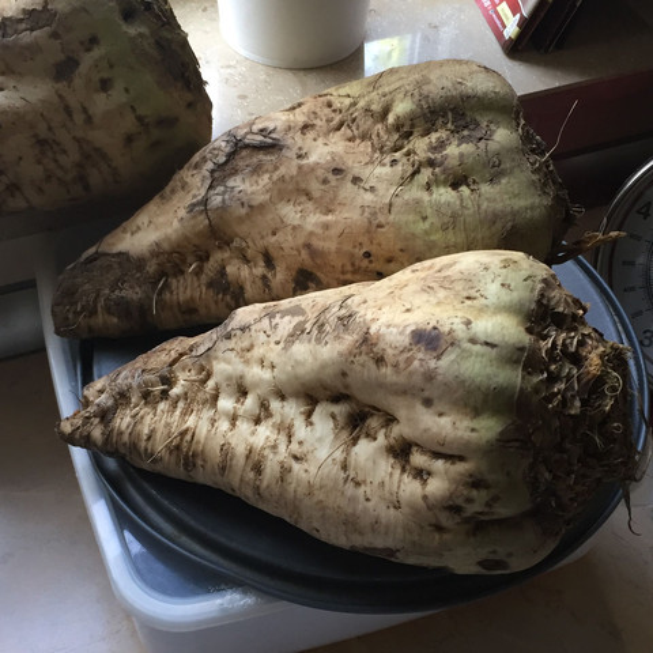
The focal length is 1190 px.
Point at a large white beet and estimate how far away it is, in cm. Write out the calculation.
Location: (389, 414)
Edge pixels: (67, 418), (626, 414)
Apparent span = √((626 − 67)² + (418 − 414)²) = 559 px
Actual span ≈ 25.0 cm
Distance from the camera = focal length × actual span ÷ apparent span = 1190 × 25.0 ÷ 559 = 53.2 cm
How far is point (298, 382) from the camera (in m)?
0.56
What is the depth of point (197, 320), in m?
0.68
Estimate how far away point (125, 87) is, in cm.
65.3
